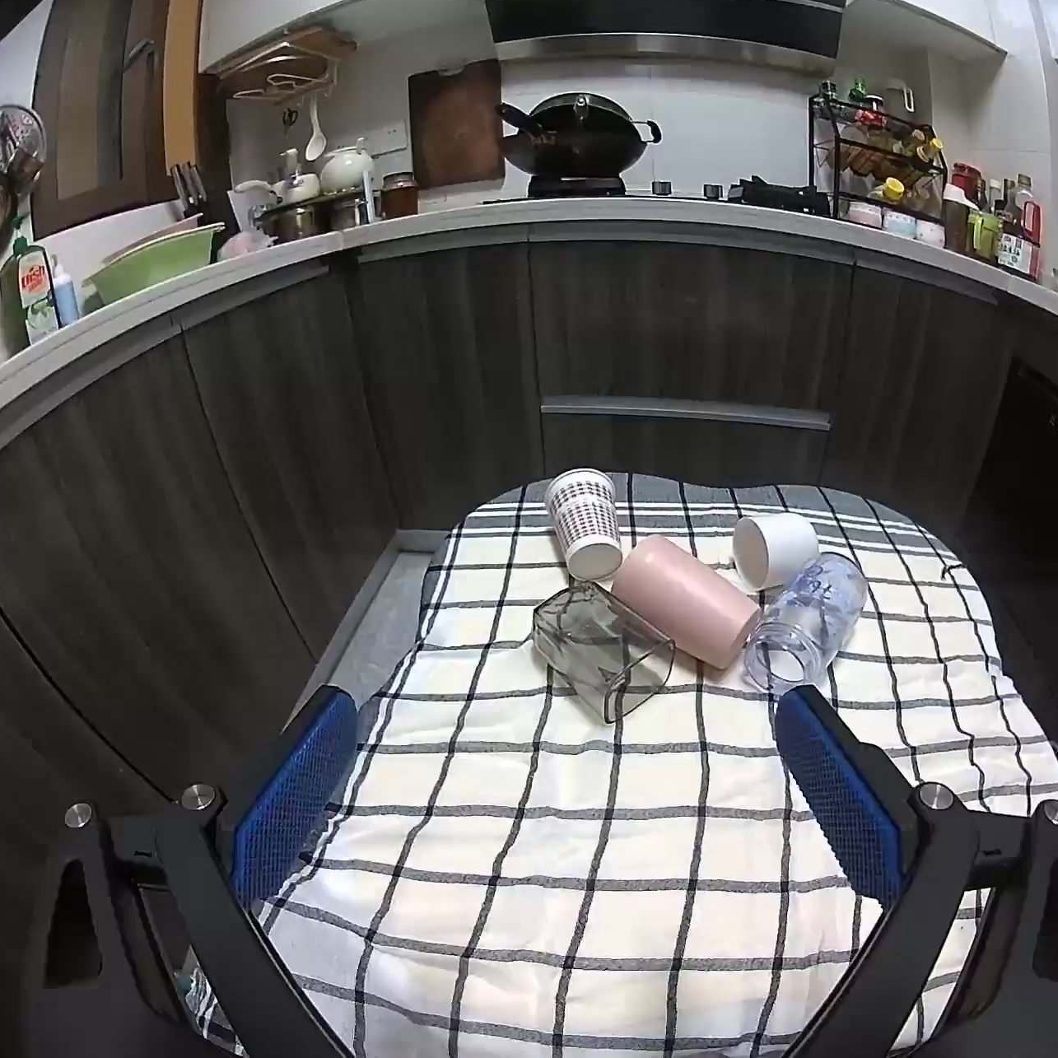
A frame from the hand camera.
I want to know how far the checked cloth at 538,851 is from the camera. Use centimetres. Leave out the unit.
27.7
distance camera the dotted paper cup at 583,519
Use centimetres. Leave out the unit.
46.9
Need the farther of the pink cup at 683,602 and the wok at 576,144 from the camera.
wok
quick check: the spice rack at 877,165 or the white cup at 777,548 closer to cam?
white cup
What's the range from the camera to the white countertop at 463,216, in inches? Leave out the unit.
29.4
